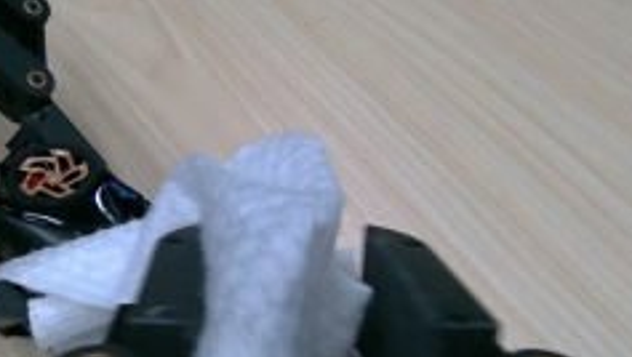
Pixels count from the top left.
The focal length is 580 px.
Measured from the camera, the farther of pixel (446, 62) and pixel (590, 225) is pixel (446, 62).
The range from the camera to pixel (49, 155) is 14.1 centimetres.
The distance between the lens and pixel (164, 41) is 27.6 centimetres.
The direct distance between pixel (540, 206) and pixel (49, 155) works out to 18.4 centimetres.
